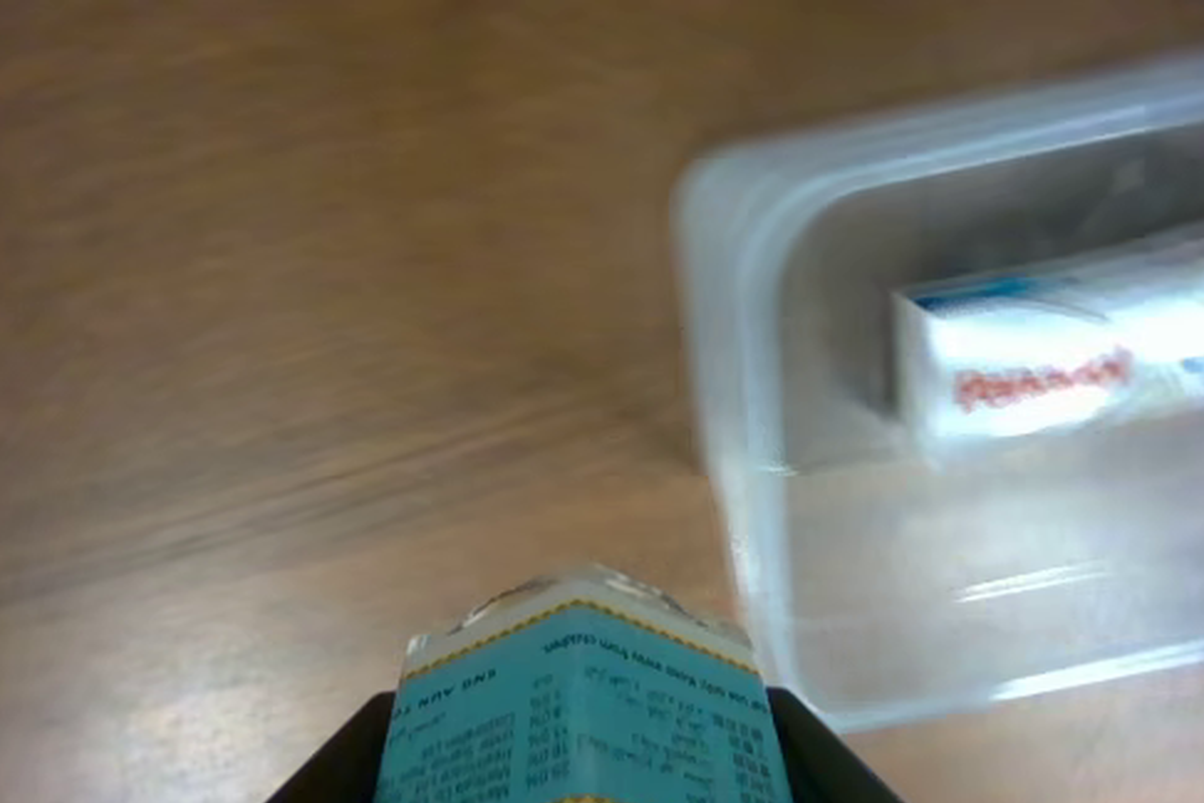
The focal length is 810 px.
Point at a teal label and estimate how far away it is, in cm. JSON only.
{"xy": [585, 715], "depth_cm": 6.9}
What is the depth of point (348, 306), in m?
0.23
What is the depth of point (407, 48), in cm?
20.9
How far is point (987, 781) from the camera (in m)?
0.35
